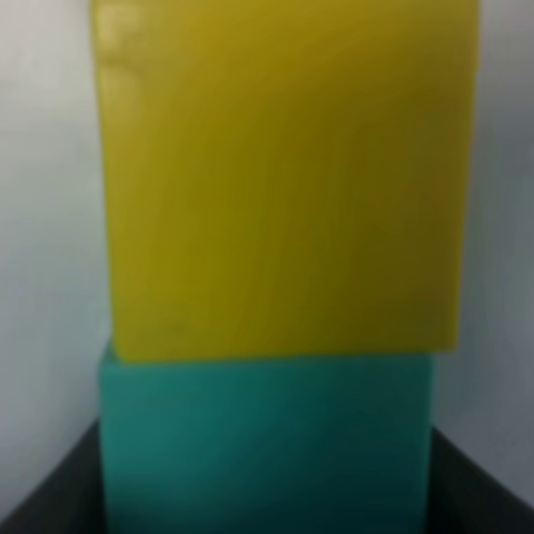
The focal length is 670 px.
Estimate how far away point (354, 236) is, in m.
0.080
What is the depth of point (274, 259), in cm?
8.0
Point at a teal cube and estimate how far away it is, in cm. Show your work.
Pixel: (263, 439)
Endpoints: (100, 441), (428, 447)
Span in the image = √((428 − 100)² + (447 − 441)²) = 328 px
True span ≈ 4.3 cm
Distance = focal length × true span ÷ span in the image = 670 × 4.3 ÷ 328 = 8.8 cm
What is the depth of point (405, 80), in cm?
7.5
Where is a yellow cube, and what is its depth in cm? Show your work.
Pixel: (285, 179)
Endpoints: (106, 180), (465, 180)
Span in the image = 465 − 106 = 359 px
True span ≈ 4.2 cm
Distance = focal length × true span ÷ span in the image = 670 × 4.2 ÷ 359 = 7.8 cm
